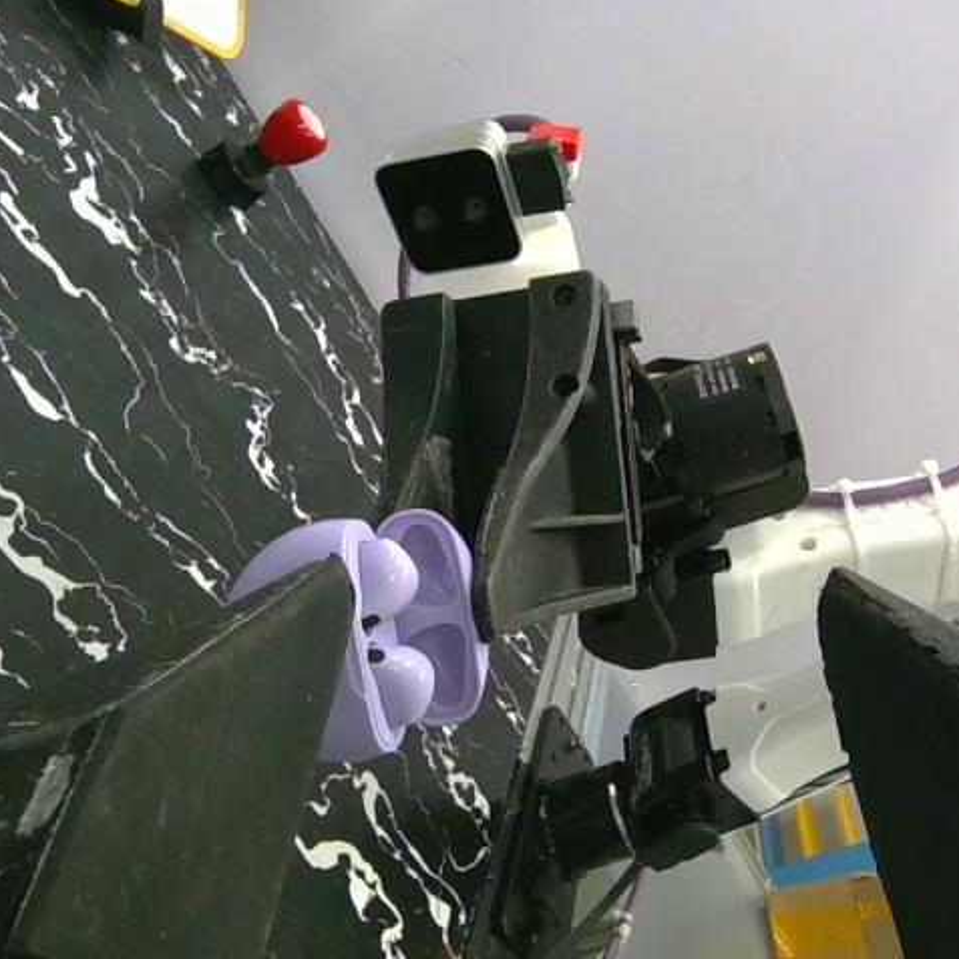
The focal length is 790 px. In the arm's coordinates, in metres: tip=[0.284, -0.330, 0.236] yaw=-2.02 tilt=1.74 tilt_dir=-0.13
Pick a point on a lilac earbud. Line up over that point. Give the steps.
Lilac earbud: pixel (391, 578)
Where the gripper would land: (404, 660)
Error right in the image ≈ -0.015 m
Error up in the image ≈ 0.008 m
Image right, in the arm's axes = (cos(yaw), sin(yaw)) = (cos(-2.02), sin(-2.02)) = (-0.434, -0.901)
Image up, in the arm's axes = (-sin(yaw), cos(yaw)) = (0.901, -0.434)
Move = error right × image right + error up × image up = -0.015 × (-0.434, -0.901) + 0.008 × (0.901, -0.434) = (0.014, 0.010) m
Goal = tip + move = (0.284, -0.330) + (0.014, 0.010) = (0.298, -0.320) m
Length of the move = √(0.014² + 0.010²) = 0.017 m
Already lined up (within 0.02 m)? 0.017 < 0.02, so yes
